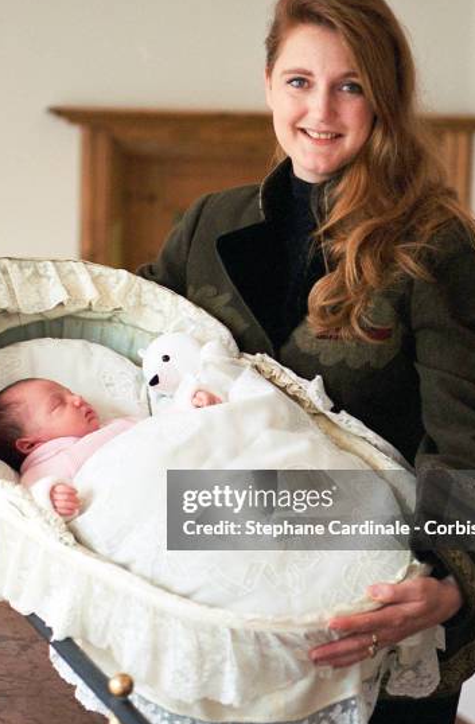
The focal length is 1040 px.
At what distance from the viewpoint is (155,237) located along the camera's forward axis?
4755mm

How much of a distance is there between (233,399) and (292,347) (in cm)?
12

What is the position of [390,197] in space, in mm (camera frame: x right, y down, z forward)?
(167, -180, 1140)

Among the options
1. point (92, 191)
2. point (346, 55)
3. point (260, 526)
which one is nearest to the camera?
point (260, 526)

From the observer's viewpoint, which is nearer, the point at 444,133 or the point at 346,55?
the point at 346,55

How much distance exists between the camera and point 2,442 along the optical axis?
3.99 feet

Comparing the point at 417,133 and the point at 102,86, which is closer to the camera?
the point at 417,133

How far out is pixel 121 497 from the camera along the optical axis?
3.10ft

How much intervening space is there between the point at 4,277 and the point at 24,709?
20.8 inches

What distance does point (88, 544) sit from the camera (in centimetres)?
95

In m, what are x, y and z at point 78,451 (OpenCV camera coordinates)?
(-0.17, 0.10, 1.12)

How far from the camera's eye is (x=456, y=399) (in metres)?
1.01

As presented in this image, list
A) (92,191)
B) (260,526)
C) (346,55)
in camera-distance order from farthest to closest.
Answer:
(92,191), (346,55), (260,526)

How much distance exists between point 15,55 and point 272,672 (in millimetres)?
3984

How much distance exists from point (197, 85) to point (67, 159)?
641 mm

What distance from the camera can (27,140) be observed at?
4.43 meters

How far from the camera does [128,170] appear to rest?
15.6ft

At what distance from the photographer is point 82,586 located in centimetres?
88

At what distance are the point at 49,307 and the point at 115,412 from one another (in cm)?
17

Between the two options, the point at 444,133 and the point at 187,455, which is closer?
the point at 187,455

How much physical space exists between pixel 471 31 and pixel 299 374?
3.87m

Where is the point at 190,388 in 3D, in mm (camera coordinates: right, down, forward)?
(-49, 28, 1093)

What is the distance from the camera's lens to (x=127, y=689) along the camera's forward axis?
0.72 meters
